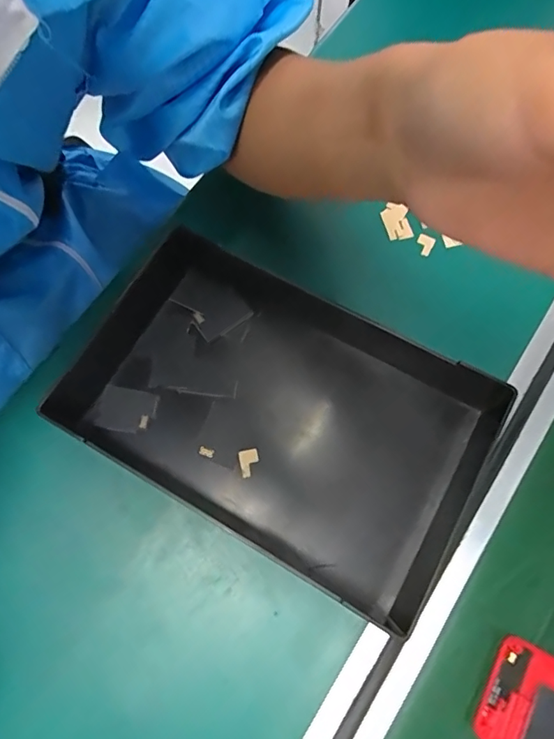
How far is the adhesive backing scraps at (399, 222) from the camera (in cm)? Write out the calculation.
Edges: (392, 203), (400, 240)
Actual span ≈ 3.2 cm
Span in the image = √((400 − 392)² + (240 − 203)²) = 38 px
Focal length ≈ 490 px
Distance from the camera = focal length × actual span ÷ span in the image = 490 × 3.2 ÷ 38 = 41.3 cm
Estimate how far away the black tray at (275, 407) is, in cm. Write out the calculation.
Edges: (92, 338), (458, 521)
Actual span ≈ 28.7 cm
Span in the image = √((458 − 92)² + (521 − 338)²) = 409 px
Distance from the camera = focal length × actual span ÷ span in the image = 490 × 28.7 ÷ 409 = 34.4 cm
